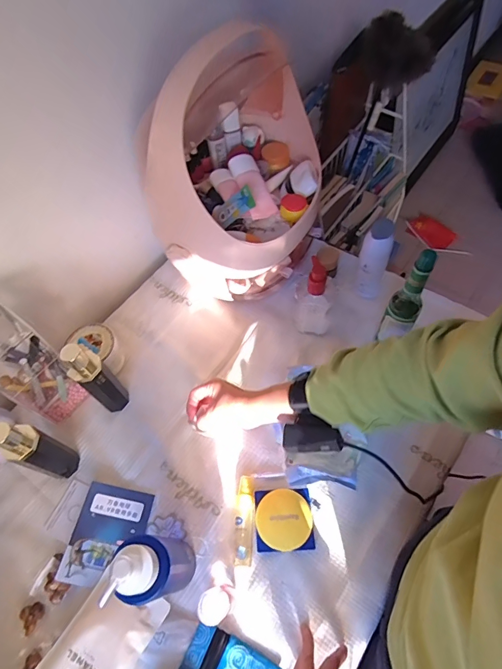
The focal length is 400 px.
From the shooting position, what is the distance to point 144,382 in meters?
0.695

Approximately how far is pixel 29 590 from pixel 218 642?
10.66 inches

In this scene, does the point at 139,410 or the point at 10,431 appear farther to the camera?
the point at 139,410

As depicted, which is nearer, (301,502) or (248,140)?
(301,502)

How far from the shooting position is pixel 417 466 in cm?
59.5

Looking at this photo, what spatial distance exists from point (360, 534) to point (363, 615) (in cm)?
9.3

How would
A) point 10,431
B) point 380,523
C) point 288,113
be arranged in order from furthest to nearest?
point 288,113
point 380,523
point 10,431

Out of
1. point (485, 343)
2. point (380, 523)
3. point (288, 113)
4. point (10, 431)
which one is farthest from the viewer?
point (288, 113)

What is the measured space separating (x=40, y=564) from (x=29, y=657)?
0.346ft

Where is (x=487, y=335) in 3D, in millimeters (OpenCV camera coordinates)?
(183, 1, 306)

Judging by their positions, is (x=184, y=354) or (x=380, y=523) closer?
(x=380, y=523)

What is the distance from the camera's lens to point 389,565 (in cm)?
53.2

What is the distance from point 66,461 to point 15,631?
221mm

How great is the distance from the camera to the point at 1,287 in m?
0.612

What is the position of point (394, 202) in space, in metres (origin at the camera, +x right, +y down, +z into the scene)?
(0.473, -0.436, 1.308)

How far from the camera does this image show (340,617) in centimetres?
51.3

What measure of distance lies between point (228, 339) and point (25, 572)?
46.5cm

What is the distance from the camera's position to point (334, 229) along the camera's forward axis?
1.135 metres

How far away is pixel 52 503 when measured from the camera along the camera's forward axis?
60.8 cm

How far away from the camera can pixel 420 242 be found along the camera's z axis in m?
1.765

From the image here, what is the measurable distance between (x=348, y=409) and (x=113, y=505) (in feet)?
1.258

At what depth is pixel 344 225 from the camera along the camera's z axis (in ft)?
3.720

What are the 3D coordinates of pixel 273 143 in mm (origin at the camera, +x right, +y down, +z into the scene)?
(40, -346, 719)
